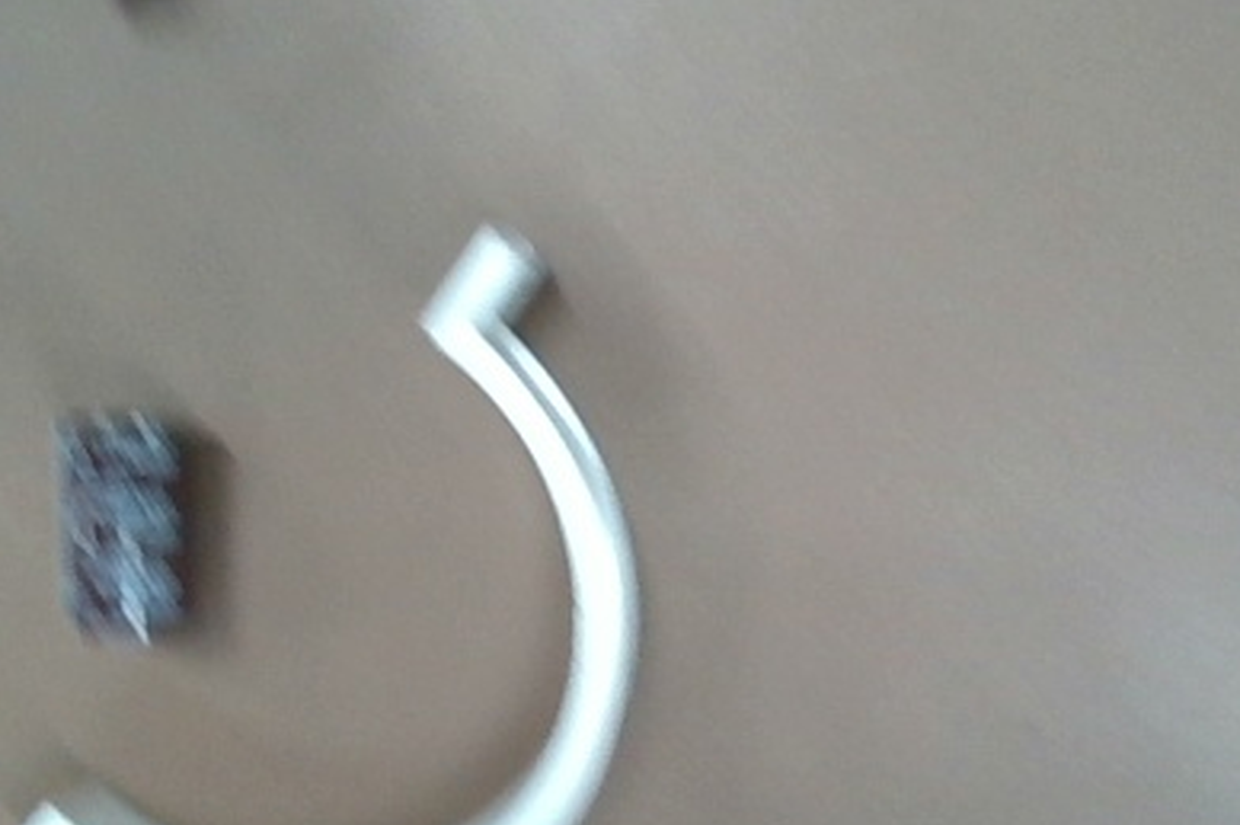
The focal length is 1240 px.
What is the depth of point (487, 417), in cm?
28.5
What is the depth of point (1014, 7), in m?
0.255
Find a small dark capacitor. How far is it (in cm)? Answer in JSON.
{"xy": [123, 529], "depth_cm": 27.3}
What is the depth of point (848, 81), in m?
0.261
